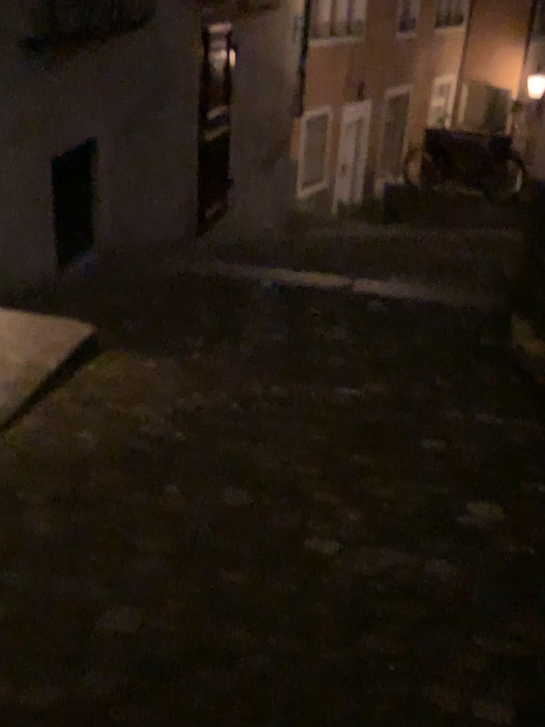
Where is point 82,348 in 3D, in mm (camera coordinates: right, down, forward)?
(-798, -66, 3510)

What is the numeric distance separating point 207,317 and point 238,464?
167cm

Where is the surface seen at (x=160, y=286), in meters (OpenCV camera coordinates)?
(-0.65, -0.45, 4.80)

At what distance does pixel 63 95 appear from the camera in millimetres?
4502

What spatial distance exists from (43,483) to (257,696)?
1.03 metres

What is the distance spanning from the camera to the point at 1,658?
1.80 meters

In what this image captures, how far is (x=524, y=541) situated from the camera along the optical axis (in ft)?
8.14

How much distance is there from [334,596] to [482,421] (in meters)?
1.41

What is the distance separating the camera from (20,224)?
4.18 metres

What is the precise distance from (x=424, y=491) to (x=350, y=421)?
0.56m

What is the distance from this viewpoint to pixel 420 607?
2.12m

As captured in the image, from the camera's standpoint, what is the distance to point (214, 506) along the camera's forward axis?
2.49 metres

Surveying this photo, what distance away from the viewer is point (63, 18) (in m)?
4.15

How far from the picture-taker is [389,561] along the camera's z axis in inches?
90.5

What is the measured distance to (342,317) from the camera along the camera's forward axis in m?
4.57

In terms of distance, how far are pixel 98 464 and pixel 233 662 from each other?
0.97m

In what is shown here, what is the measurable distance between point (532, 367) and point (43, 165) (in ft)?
8.81

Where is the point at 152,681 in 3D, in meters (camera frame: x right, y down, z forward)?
(-0.25, 0.67, 1.78)
